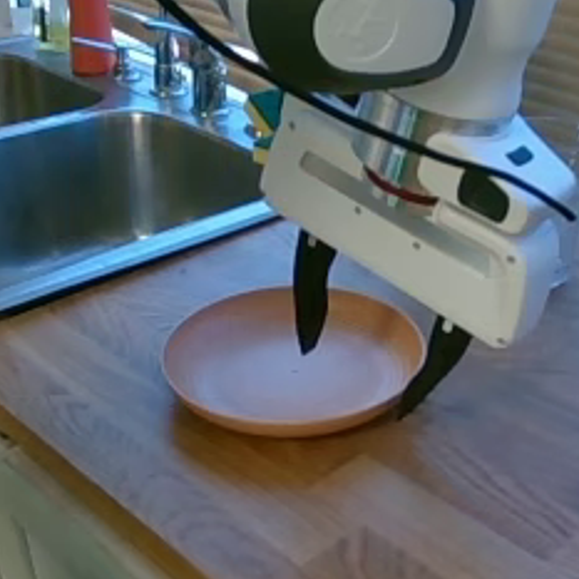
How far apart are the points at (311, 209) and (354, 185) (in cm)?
3.8
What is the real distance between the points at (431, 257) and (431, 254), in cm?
0.2
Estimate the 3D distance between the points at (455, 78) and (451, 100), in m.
0.012
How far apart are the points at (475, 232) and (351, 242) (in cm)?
9.7
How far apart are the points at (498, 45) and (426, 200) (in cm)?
9.7
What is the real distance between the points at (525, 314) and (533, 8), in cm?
16.1
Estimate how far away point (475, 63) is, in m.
0.493
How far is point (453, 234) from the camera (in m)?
0.559
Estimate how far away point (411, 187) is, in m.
0.548
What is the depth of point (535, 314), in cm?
55.9
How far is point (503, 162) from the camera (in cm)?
52.0
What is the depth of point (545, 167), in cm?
53.7
